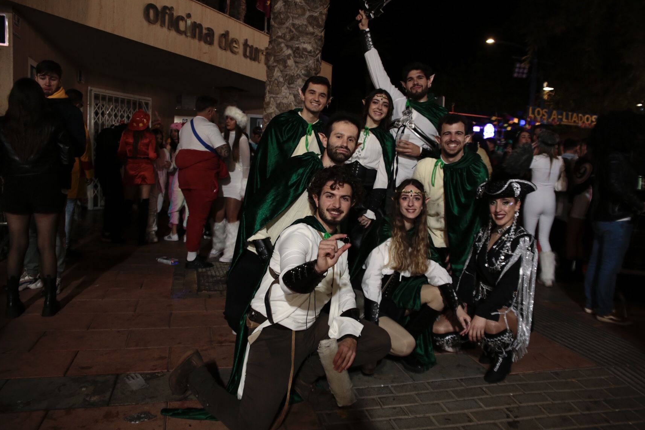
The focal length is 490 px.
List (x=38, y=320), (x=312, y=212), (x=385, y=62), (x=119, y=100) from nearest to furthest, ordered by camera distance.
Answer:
(x=312, y=212) < (x=38, y=320) < (x=119, y=100) < (x=385, y=62)

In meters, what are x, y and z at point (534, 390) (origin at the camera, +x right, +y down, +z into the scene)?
(1.46, 1.21, 3.43)

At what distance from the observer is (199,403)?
2869 millimetres

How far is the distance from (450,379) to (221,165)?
368 cm

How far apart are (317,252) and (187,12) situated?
27.3 feet

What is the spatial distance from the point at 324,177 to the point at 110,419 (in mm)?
1797

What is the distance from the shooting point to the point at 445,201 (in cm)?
412

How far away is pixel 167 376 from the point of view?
3232 mm

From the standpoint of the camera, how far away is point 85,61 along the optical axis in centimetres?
978

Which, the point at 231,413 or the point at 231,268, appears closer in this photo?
the point at 231,413

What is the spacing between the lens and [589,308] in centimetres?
527

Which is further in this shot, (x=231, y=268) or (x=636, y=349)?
(x=636, y=349)

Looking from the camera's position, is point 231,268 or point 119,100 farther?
point 119,100

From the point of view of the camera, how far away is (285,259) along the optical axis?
8.67 feet

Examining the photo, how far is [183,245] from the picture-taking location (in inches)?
291

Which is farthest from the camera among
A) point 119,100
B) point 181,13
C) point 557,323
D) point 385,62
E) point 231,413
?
point 385,62

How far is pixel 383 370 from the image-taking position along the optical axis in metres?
3.58

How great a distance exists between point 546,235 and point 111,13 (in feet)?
23.5

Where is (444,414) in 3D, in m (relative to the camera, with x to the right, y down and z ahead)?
(0.74, 1.22, 3.03)

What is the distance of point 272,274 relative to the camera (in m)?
2.88

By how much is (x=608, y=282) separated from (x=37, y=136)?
5409mm

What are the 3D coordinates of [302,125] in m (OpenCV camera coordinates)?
(-0.16, -0.71, 3.89)

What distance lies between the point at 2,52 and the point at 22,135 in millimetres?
3322
